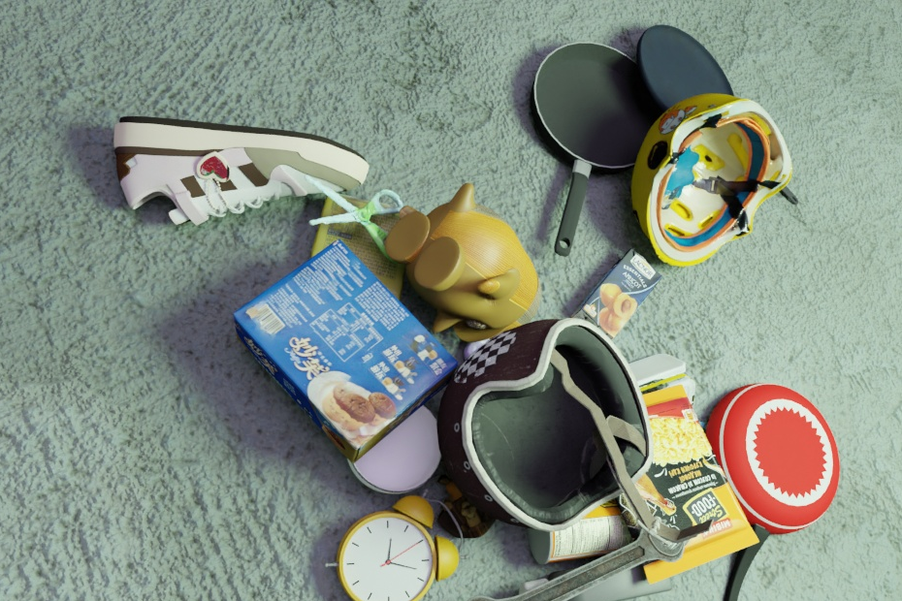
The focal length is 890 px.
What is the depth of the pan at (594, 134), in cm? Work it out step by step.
Endpoints: (544, 58), (570, 251)
Real size ≈ 27.7 cm
Size in pixels = √((570 - 544)² + (251 - 58)²) = 195 px
Distance from the camera = focal length × real size / size in pixels = 890 × 27.7 / 195 = 126.4 cm
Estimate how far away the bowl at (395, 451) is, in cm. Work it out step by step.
Endpoints: (358, 480), (436, 420)
Real size ≈ 11.6 cm
Size in pixels = √((436 - 358)² + (480 - 420)²) = 98 px
Distance from the camera = focal length × real size / size in pixels = 890 × 11.6 / 98 = 105.3 cm
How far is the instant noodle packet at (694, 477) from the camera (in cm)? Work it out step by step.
Endpoints: (645, 394), (710, 562)
Real size ≈ 22.0 cm
Size in pixels = √((710 - 645)² + (562 - 394)²) = 180 px
Distance from the camera = focal length × real size / size in pixels = 890 × 22.0 / 180 = 108.8 cm
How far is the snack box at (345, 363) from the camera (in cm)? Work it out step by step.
Endpoints: (284, 276), (412, 413)
Real size ≈ 21.2 cm
Size in pixels = √((412 - 284)² + (413 - 276)²) = 187 px
Distance from the camera = focal length × real size / size in pixels = 890 × 21.2 / 187 = 100.9 cm
